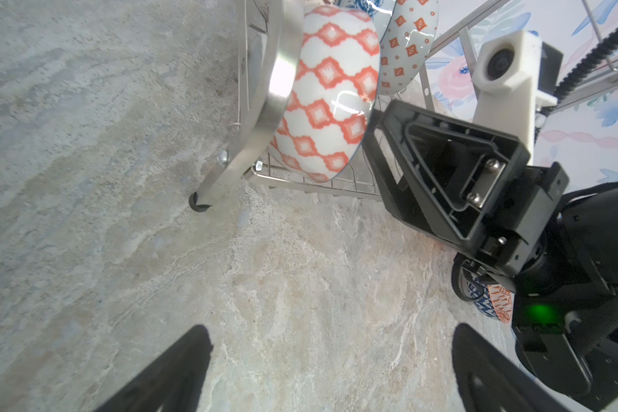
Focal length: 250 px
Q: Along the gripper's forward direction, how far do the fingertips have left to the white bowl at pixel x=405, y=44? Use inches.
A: Approx. 9.1 in.
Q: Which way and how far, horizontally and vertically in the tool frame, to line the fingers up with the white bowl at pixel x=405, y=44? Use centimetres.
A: The gripper should go 7.6 cm right and 9.8 cm up.
